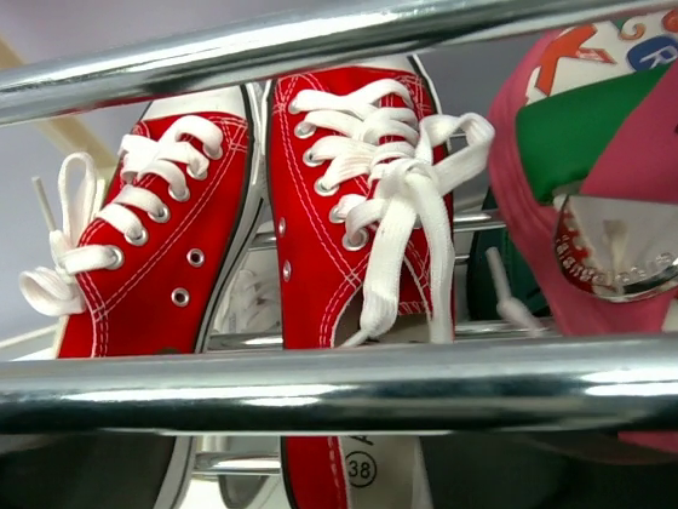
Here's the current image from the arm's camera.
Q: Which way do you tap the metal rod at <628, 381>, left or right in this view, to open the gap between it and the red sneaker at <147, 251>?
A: Right.
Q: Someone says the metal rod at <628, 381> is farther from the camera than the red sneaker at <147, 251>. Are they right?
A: No.
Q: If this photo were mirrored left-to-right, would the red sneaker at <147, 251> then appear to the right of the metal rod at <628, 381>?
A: Yes.
